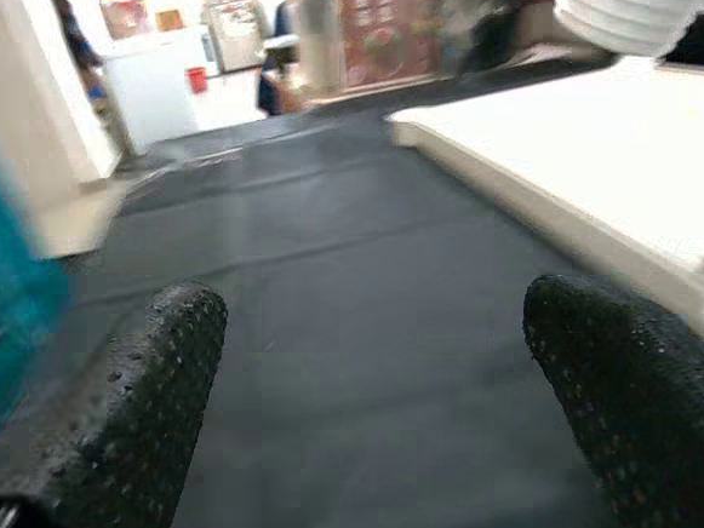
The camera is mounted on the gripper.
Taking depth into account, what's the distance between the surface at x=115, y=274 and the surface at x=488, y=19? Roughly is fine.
I get 37 inches.
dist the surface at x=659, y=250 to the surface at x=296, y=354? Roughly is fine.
My estimate is 11 inches.
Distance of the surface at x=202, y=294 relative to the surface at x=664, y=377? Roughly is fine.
3 inches
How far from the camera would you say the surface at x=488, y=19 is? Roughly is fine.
It's about 40 inches away.
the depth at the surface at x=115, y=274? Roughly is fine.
Its depth is about 19 inches.
